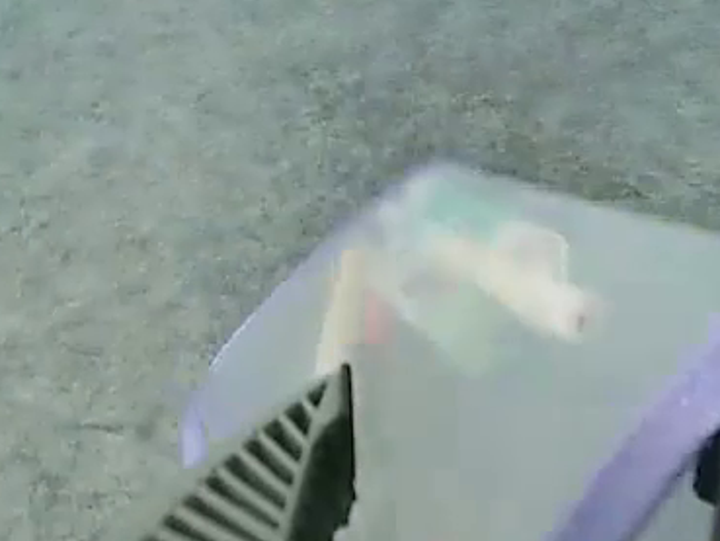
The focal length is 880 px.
The camera is separated from the spot at pixel <155, 96> by 355 millimeters.
From the viewpoint of this photo, the spot at pixel <291, 467> is 102 millimeters away.
The straight-line distance between the spot at pixel <291, 467> and the spot at pixel <601, 71> is 280 millimeters.
The camera is separated from the spot at pixel <172, 323> by 319 millimeters.
Relative to the camera, the spot at pixel <521, 2> sits at a depth of 357 millimeters.
Looking through the camera, the spot at pixel <625, 165> is about 326 millimeters away.
The distance between the lens and the spot at pixel <496, 43> is 351 millimeters.
